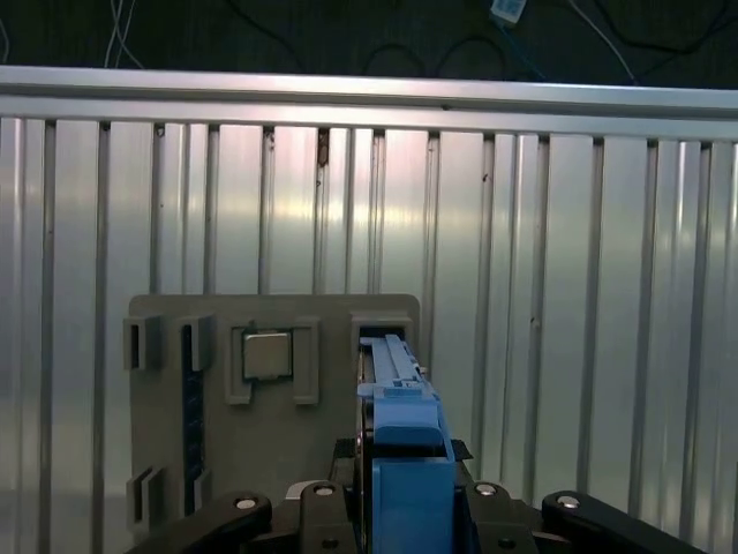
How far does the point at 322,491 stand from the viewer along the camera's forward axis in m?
0.11

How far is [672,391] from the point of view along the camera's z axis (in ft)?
1.09

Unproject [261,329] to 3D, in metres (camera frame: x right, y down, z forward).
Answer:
(-0.074, 0.032, 0.319)

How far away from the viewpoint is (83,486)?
33.4cm

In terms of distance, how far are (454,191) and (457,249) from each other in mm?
43

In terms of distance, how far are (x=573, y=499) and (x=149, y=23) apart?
4.660 ft

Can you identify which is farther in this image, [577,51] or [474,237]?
[577,51]

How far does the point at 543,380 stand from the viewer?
13.14 inches

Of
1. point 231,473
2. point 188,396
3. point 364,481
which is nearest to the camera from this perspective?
point 364,481

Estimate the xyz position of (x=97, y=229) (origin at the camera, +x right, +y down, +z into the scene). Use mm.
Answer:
(-197, -40, 332)

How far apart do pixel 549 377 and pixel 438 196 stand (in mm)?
155

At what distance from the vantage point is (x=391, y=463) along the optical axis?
4.56 inches

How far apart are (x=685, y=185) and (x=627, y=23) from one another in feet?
3.67

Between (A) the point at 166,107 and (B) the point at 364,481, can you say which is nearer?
(B) the point at 364,481

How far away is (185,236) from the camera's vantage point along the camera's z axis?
1.090ft

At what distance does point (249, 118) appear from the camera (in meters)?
0.33

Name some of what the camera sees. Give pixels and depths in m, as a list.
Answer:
- chip [268, 357]: 0.316 m
- blue bracket [404, 434]: 0.120 m
- stand [162, 439]: 0.326 m

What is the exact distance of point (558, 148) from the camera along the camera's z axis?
1.084ft
